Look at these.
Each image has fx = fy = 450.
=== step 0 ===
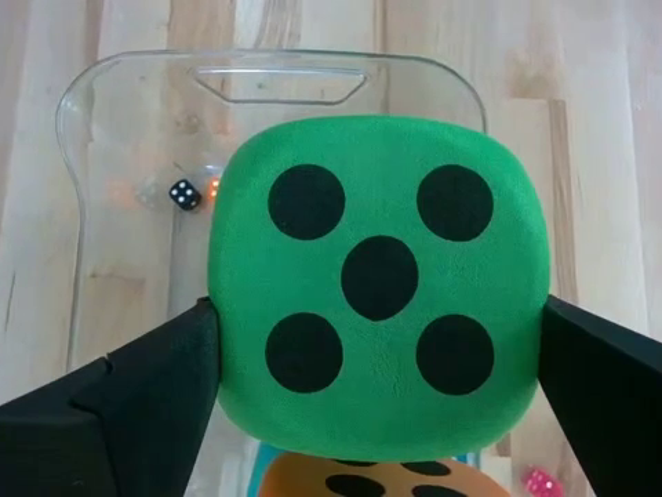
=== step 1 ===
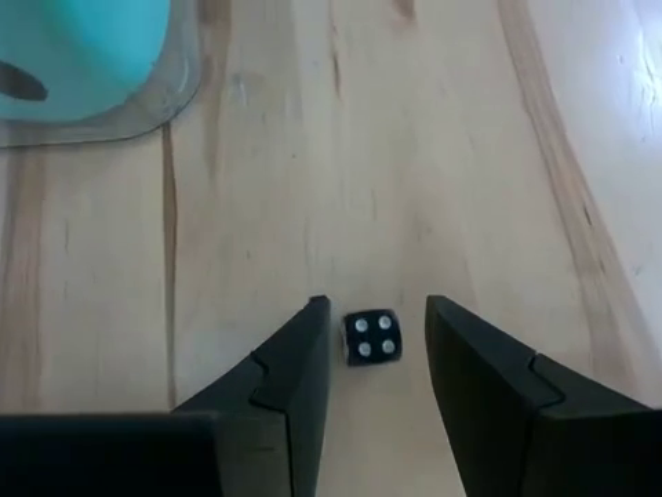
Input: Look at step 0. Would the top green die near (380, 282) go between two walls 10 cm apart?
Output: yes
